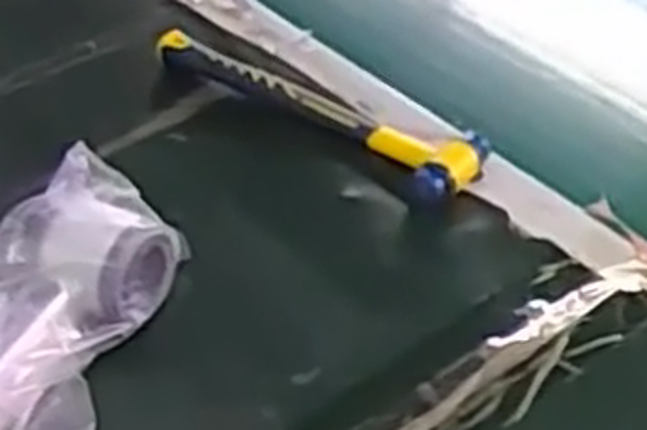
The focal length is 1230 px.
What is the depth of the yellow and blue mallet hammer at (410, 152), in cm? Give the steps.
Edge pixels: (163, 61), (482, 176)
Actual span across the line of sight: about 21.7 cm
Span in pixels = sqrt((482 - 163)^2 + (176 - 61)^2) = 339 px
Distance from the camera = focal length * actual span / span in pixels = 1230 * 21.7 / 339 = 78.7 cm
